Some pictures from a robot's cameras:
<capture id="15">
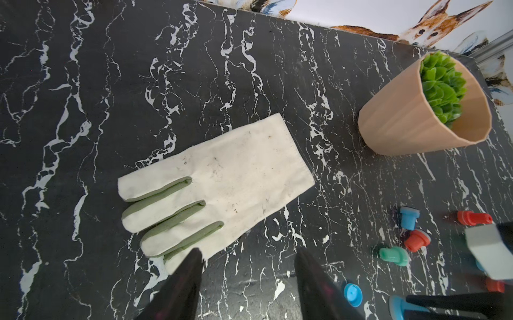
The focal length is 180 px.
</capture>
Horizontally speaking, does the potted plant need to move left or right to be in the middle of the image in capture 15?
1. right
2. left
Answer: 2
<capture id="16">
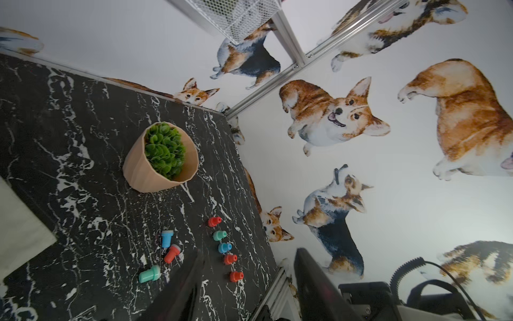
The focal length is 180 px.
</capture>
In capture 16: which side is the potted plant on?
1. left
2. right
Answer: 1
